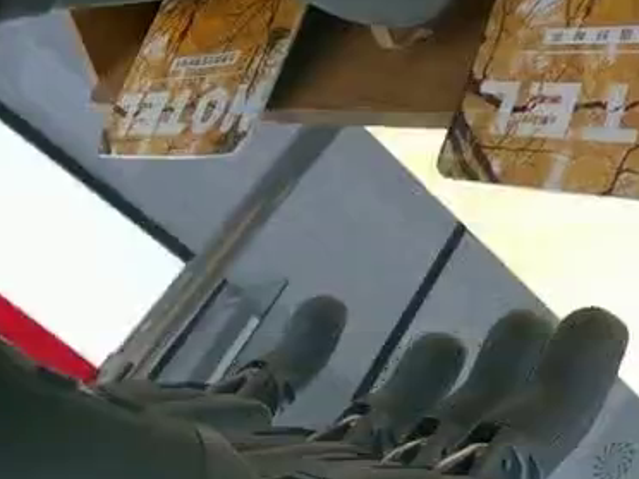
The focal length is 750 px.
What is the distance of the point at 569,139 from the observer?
9.0cm

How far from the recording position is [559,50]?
0.316ft

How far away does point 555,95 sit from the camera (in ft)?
0.309

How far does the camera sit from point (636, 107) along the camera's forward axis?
0.284ft
